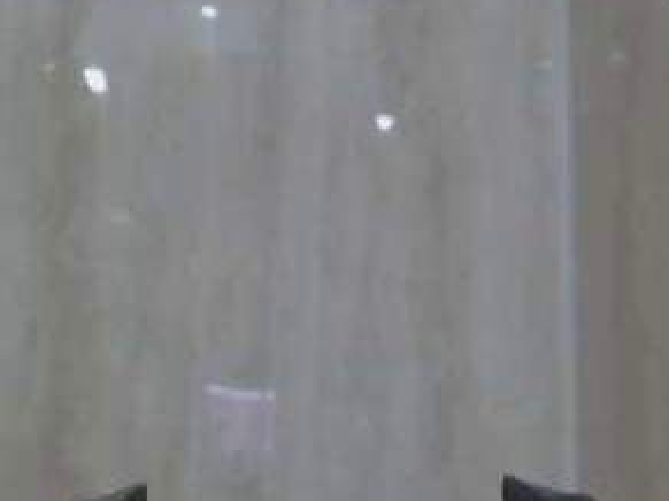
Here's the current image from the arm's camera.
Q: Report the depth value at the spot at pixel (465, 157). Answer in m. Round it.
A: around 0.45 metres
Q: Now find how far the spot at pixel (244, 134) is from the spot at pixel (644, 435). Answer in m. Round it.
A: around 0.25 metres
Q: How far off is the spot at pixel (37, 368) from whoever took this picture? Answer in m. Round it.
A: around 0.40 metres
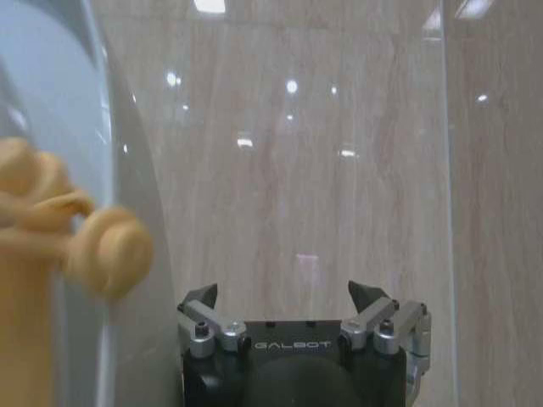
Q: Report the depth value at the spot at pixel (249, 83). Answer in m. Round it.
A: around 0.54 metres
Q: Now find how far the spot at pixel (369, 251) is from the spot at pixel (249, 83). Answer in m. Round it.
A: around 0.33 metres
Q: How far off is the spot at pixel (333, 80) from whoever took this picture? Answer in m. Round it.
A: around 0.53 metres
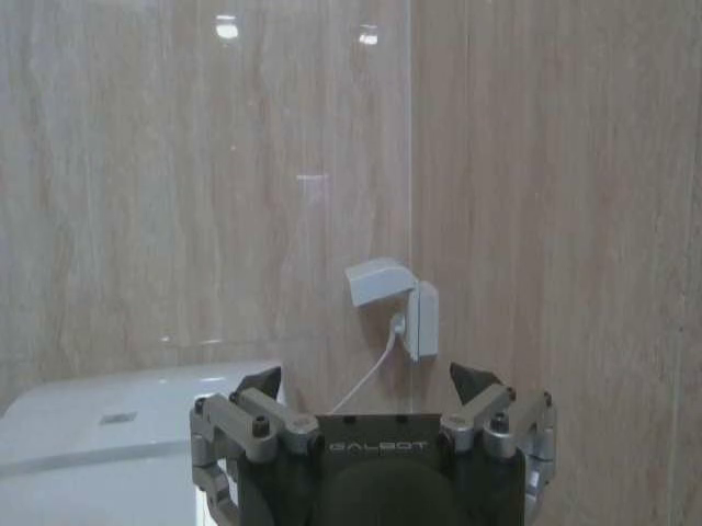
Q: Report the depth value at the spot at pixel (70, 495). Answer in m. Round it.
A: around 0.32 metres
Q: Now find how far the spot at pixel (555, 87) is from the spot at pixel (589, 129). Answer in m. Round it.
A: around 0.06 metres
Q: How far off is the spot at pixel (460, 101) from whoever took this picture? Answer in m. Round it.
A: around 0.56 metres
